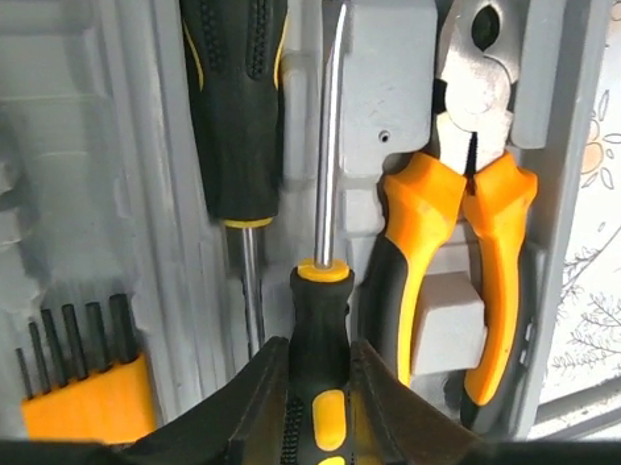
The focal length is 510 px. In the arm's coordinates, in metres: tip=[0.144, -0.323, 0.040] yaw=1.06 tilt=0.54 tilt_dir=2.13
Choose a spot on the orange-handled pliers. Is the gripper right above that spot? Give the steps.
Orange-handled pliers: pixel (464, 173)
Going straight down, the gripper lands at: (315, 350)
Error right in the image ≈ 0.048 m
Error up in the image ≈ 0.047 m
Image right, in the arm's axes = (cos(yaw), sin(yaw)) = (cos(1.06), sin(1.06)) = (0.489, 0.872)
Image up, in the arm's axes = (-sin(yaw), cos(yaw)) = (-0.872, 0.489)
Move = error right × image right + error up × image up = 0.048 × (0.489, 0.872) + 0.047 × (-0.872, 0.489) = (-0.018, 0.065) m
Goal = tip + move = (0.144, -0.323) + (-0.018, 0.065) = (0.126, -0.258) m
Distance to move = √((-0.018)² + 0.065²) = 0.067 m
Lined up (within 0.02 m)? 0.067 ≥ 0.02, so no
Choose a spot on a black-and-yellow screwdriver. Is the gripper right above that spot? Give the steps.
Black-and-yellow screwdriver: pixel (234, 5)
Going straight down, the gripper lands at: (315, 350)
Error right in the image ≈ -0.018 m
Error up in the image ≈ 0.088 m
Image right, in the arm's axes = (cos(yaw), sin(yaw)) = (cos(1.06), sin(1.06)) = (0.489, 0.872)
Image up, in the arm's axes = (-sin(yaw), cos(yaw)) = (-0.872, 0.489)
Move = error right × image right + error up × image up = -0.018 × (0.489, 0.872) + 0.088 × (-0.872, 0.489) = (-0.086, 0.027) m
Goal = tip + move = (0.144, -0.323) + (-0.086, 0.027) = (0.058, -0.296) m
Distance to move = √((-0.086)² + 0.027²) = 0.090 m
Lined up (within 0.02 m)? 0.090 ≥ 0.02, so no
